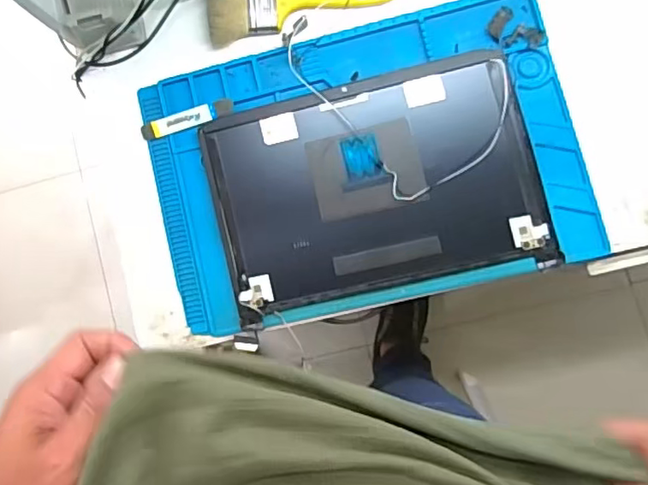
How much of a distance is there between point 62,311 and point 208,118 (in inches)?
46.29

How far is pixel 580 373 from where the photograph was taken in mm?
1416

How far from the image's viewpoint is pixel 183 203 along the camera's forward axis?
2.186ft

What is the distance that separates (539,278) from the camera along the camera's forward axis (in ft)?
4.605

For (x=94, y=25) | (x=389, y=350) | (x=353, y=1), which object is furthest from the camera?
(x=389, y=350)

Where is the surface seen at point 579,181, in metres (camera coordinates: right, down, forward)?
(0.277, -0.071, 0.672)

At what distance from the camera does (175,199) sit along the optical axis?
2.189ft

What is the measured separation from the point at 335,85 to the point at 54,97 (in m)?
1.265

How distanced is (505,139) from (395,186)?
132mm

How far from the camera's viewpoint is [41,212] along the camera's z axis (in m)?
1.563

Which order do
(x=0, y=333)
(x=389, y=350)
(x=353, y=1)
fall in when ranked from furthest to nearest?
(x=0, y=333) > (x=389, y=350) > (x=353, y=1)

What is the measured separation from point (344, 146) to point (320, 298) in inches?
7.04

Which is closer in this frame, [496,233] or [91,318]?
[496,233]

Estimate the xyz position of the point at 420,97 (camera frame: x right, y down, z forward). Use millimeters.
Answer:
(109, -168, 661)

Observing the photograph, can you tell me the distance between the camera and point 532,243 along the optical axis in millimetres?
673

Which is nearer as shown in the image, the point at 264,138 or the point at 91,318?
the point at 264,138

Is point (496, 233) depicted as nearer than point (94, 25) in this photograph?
No

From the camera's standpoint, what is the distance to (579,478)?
1.244ft

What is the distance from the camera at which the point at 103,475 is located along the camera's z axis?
320 millimetres

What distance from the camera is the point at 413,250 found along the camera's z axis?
26.39 inches

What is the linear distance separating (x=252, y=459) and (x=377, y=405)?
0.085 meters

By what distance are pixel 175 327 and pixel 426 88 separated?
0.410 m

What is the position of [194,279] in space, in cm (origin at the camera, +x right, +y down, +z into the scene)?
(-15.7, 4.4, 67.4)
